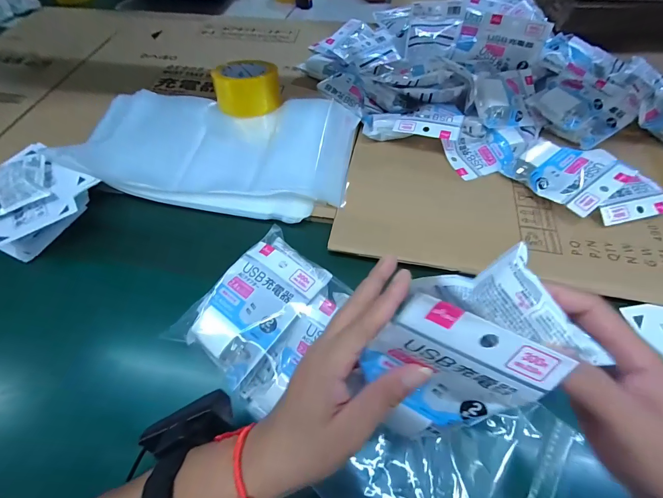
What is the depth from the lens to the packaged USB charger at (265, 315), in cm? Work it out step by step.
Edges: (298, 253), (210, 357)
Actual size across the view ≈ 14.7 cm
Size in the image = √((298 − 210)² + (357 − 253)²) = 136 px
Focal length ≈ 320 px
Depth = focal length × actual size / size in the image = 320 × 14.7 / 136 = 34.6 cm
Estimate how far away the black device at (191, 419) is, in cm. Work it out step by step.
Edges: (140, 446), (230, 399)
Actual size across the view ≈ 8.3 cm
Size in the image = √((230 − 140)² + (446 − 399)²) = 102 px
Depth = focal length × actual size / size in the image = 320 × 8.3 / 102 = 26.0 cm
